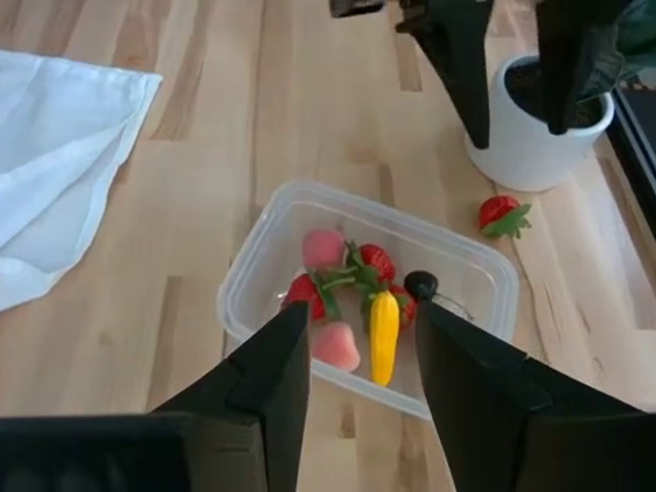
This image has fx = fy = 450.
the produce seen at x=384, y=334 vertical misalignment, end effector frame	down 10 centimeters
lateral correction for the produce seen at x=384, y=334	right
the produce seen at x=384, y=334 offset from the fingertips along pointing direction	15 centimeters
